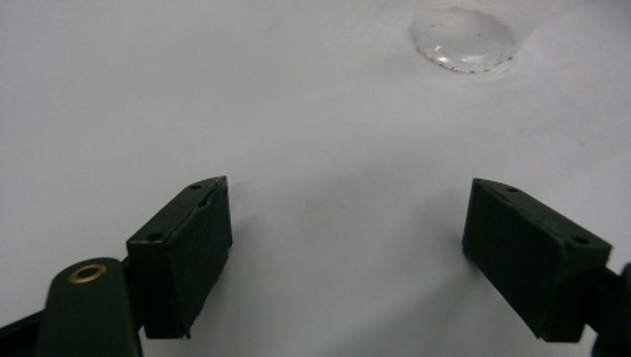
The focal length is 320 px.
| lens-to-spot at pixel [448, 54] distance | 14.3 cm |
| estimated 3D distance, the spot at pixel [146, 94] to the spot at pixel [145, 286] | 10.0 cm |
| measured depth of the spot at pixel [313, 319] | 9.3 cm |
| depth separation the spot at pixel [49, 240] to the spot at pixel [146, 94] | 3.1 cm |
